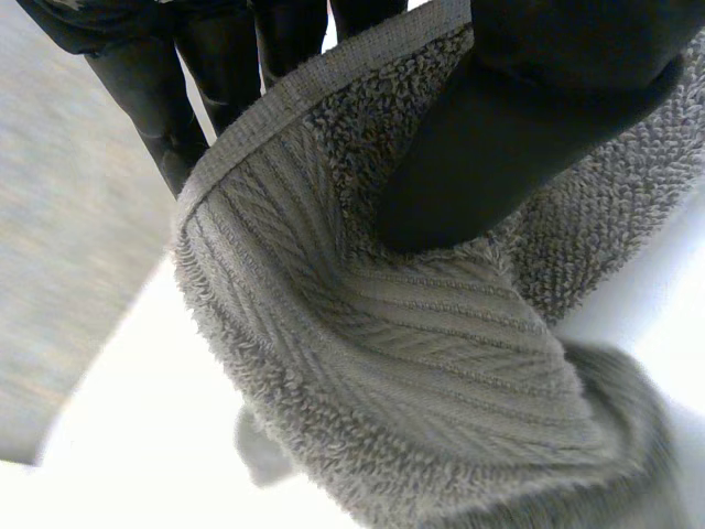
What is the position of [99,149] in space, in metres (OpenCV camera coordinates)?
(-0.311, -0.146, 0.525)

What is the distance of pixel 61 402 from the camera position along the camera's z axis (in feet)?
1.873

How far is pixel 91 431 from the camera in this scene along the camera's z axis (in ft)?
1.608

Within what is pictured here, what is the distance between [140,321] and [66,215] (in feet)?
0.511

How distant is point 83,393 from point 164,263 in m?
0.196

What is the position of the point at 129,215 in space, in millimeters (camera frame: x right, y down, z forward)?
(-293, -69, 563)

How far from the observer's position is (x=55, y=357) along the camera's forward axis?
1.820 feet

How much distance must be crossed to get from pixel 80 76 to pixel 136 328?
0.307 m

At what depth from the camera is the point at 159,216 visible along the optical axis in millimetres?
584

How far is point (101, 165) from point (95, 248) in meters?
0.105

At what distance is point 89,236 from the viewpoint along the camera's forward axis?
0.543 meters

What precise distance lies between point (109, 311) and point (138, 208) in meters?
0.144

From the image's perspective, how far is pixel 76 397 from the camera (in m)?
0.564

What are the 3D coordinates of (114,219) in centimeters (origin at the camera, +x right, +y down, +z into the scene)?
(-30.9, -6.2, 55.4)

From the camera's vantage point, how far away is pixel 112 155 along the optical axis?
0.535 m

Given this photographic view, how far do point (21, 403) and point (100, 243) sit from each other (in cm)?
22.8

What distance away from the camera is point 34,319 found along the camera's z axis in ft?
1.744

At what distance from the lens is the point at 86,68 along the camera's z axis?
1.633 ft
